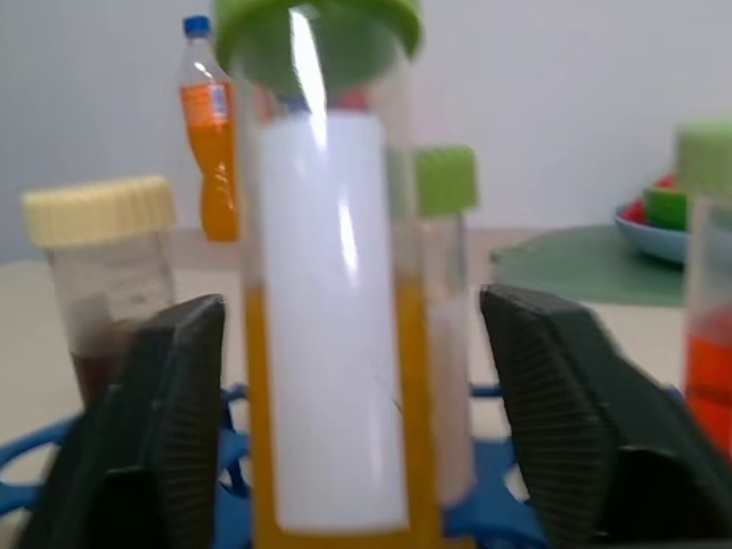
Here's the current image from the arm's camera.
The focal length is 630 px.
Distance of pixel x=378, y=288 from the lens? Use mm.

Close to 99 mm.

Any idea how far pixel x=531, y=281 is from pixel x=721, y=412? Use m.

Roughly 0.356 m in a straight line.

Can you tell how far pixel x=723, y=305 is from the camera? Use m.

Maybe 0.149 m.

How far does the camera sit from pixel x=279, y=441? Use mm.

It's 98 mm away.

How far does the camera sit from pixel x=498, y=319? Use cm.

Looks like 10.6 cm.

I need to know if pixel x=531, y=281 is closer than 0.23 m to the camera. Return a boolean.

false

